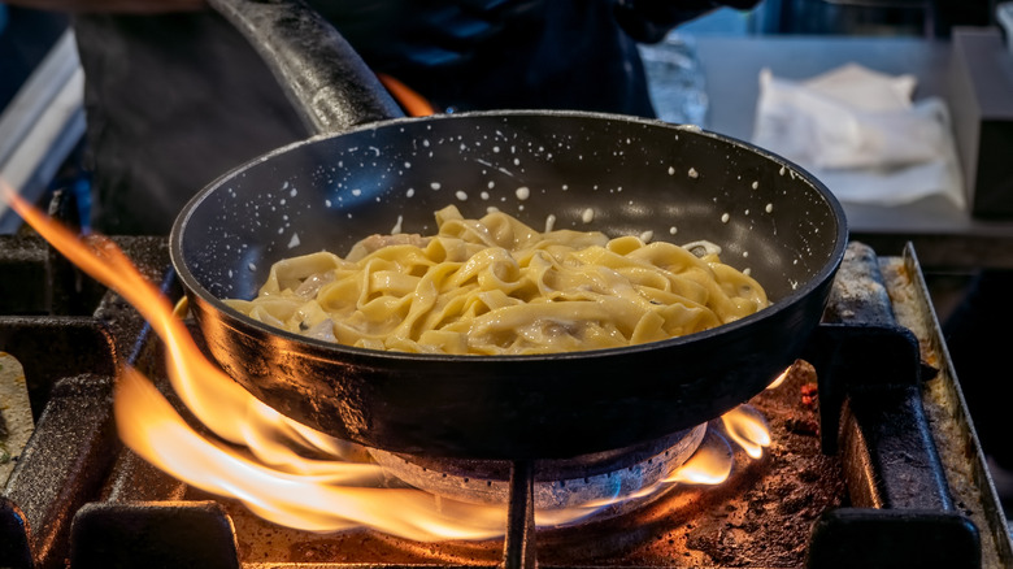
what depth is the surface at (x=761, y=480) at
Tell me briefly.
It's roughly 65.6 centimetres from the lens.
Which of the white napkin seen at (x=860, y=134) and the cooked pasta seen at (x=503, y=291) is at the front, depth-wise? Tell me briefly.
The cooked pasta, I think.
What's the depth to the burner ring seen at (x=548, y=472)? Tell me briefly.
62.5 centimetres or so.
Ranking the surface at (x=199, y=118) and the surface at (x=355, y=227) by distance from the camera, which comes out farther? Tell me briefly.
The surface at (x=199, y=118) lies farther out.
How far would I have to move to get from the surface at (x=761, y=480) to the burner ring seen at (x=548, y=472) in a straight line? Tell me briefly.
~9.6 centimetres
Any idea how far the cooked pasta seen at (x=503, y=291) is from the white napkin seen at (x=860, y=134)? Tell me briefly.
Roughly 62.2 centimetres in a straight line.
